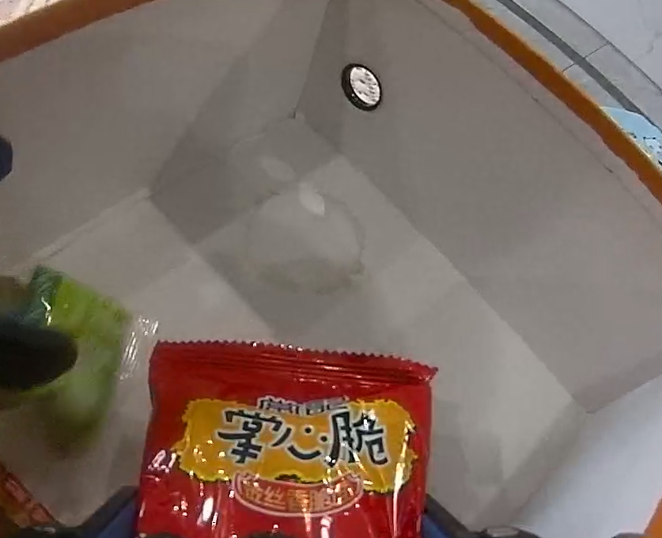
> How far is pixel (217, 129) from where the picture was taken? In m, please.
0.251 m
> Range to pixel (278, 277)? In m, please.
0.243 m
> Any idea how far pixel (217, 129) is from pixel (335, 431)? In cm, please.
16.0 cm
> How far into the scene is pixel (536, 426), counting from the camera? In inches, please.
9.3 in
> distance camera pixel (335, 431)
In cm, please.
13.6 cm
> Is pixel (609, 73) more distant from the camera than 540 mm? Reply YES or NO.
YES
